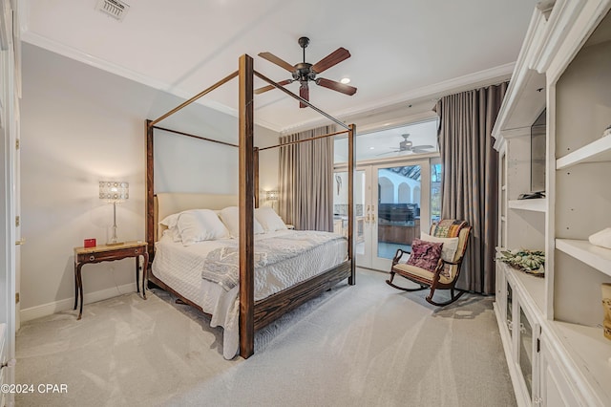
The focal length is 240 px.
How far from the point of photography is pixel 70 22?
2.23m

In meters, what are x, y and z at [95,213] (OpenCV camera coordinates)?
(-2.48, 0.12, 2.84)

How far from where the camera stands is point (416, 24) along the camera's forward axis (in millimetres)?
2229

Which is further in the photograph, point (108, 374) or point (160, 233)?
point (160, 233)

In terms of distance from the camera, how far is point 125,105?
120 inches

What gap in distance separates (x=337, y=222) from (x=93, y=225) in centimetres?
371

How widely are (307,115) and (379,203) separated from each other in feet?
6.85

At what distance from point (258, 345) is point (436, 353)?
1.43m

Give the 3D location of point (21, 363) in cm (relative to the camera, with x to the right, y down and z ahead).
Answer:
(-205, 115, 173)

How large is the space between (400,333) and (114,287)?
3345 millimetres

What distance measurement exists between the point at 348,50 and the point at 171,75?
2296mm

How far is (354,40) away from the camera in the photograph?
8.06ft

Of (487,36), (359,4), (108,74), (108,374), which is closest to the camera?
(108,374)

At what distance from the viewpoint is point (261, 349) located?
1950 mm

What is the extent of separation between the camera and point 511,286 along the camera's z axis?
5.63 ft

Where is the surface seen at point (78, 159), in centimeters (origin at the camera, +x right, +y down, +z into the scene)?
(-255, -50, 270)

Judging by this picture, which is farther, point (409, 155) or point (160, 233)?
point (409, 155)

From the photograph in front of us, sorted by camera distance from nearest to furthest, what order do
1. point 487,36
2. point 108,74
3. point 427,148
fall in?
1. point 487,36
2. point 108,74
3. point 427,148

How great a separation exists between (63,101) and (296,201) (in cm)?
357

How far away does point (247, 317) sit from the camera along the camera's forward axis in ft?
6.03

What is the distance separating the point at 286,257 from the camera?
2.31 m

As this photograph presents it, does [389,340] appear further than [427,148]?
No

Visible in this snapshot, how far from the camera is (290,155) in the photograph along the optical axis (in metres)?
5.04
